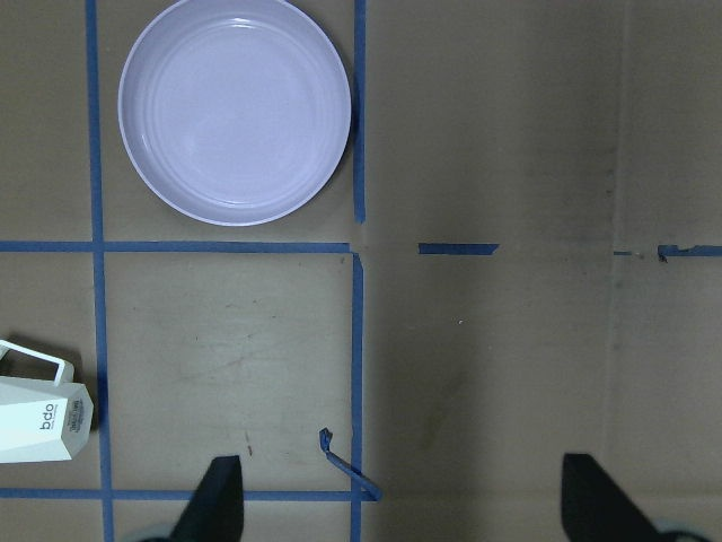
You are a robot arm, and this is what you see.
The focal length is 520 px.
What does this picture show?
It shows a view from above of a pale plate and a white handled object on a brown surface divided by blue tape, with dark gripper fingers at the bottom.
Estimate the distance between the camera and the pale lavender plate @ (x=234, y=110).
46.7 cm.
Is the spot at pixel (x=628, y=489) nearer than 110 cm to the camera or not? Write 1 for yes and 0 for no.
1
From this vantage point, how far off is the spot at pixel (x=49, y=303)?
48.5 cm.
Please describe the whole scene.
A round, pale lavender plate lies on a brown, cardboard-like surface marked with strips of blue tape. A white angular object with a handle and the letters "bdo" on it is partly in view at the left edge. Two dark gripper fingers show at the bottom of the picture.
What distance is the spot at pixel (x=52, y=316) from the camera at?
48.6 cm.
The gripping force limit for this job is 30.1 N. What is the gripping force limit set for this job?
The gripping force limit is 30.1 N.
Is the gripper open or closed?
The gripper is open.
